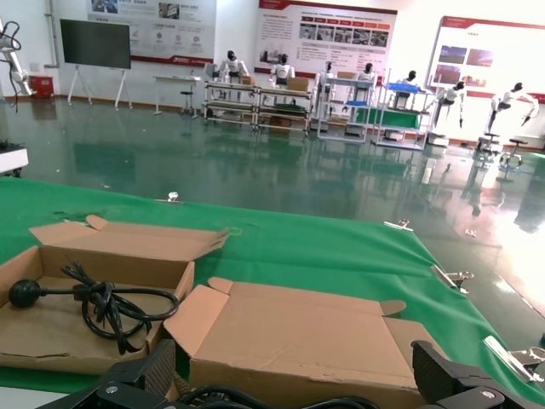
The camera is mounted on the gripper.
Depth to point (355, 59), please.

About 6.57 m

Let me know whether point (35, 111) is farther from the camera than 9 m. Write 1 for yes and 0 for no.

0

Can you tell how far point (388, 394) is from the camera?

About 0.32 m

